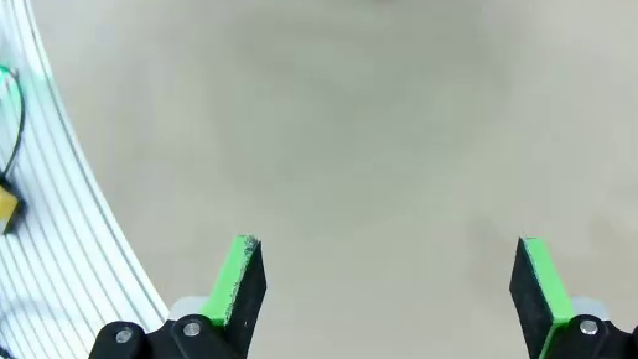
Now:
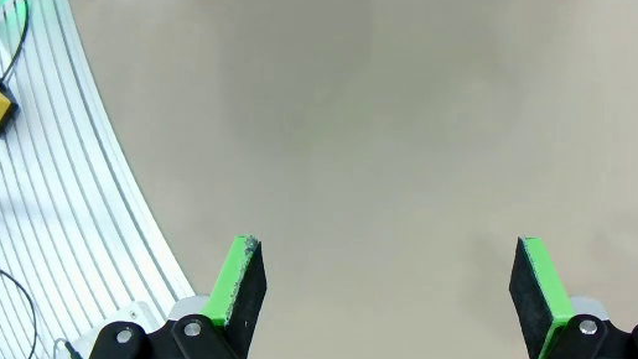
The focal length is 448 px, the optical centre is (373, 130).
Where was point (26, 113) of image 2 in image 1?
[34, 207]
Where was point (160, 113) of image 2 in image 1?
[187, 254]
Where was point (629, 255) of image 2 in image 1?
out of view
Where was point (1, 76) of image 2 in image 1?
[4, 169]
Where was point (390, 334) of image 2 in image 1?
out of view
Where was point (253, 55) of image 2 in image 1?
[282, 192]
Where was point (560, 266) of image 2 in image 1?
out of view
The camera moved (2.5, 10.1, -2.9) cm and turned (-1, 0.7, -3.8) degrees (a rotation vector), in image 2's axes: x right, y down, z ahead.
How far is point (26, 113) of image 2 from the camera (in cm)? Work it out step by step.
Same point in image 1: (34, 207)
Lens distortion: too large to triangulate
Depth ≈ 54.8 cm
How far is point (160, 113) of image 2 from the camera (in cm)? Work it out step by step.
Same point in image 1: (187, 254)
Lens distortion: too large to triangulate
Depth ≈ 36.5 cm
